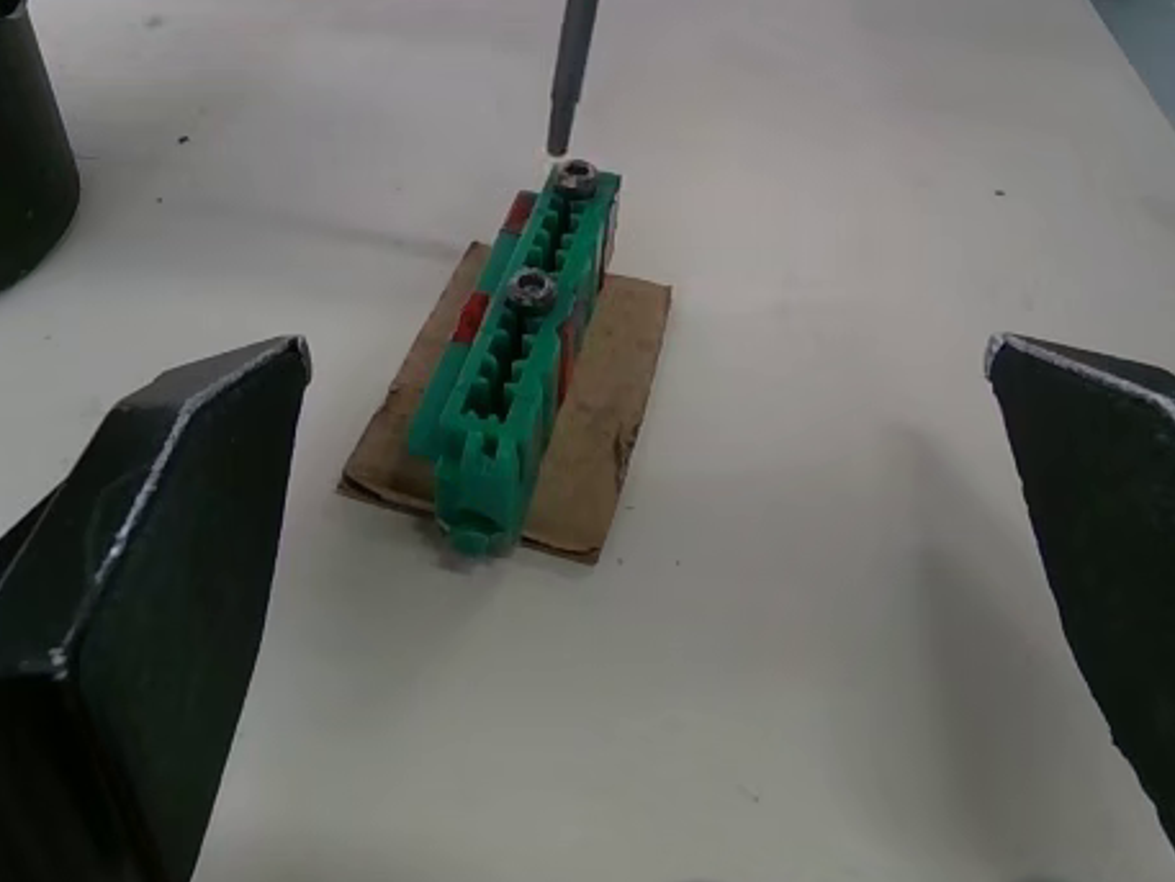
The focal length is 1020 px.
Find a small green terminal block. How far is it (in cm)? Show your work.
Pixel: (484, 420)
Endpoints: (453, 334), (570, 373)
Size in pixels = √((570 − 453)² + (373 − 334)²) = 123 px
Physical size ≈ 1.3 cm
Depth = focal length × physical size / size in pixels = 1020 × 1.3 / 123 = 10.8 cm
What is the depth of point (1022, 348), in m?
0.094
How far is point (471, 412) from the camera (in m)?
0.100
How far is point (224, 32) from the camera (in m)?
0.176
